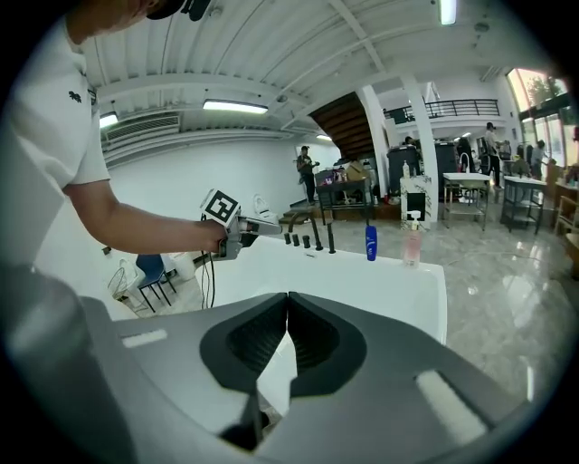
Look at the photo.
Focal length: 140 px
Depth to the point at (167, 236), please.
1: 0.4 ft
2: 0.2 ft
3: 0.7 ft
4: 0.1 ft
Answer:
3
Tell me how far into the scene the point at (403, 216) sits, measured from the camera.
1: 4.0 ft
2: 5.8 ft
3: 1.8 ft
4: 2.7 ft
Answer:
2
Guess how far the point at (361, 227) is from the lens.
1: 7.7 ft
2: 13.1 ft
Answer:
1
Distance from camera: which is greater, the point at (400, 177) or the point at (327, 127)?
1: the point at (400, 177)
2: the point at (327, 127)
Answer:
2
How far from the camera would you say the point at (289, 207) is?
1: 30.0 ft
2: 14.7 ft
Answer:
2
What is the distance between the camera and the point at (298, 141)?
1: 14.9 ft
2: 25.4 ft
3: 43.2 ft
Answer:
1
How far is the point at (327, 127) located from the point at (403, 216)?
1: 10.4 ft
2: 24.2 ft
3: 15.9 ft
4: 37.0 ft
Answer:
1
